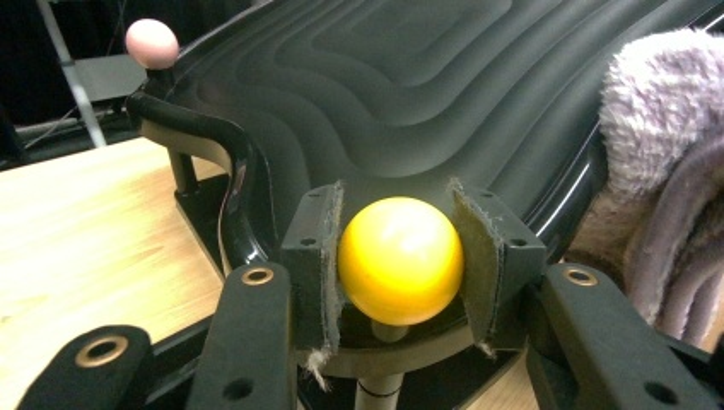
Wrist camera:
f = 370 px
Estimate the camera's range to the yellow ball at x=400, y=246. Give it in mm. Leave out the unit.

82

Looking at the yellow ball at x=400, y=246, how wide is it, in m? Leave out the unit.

0.029

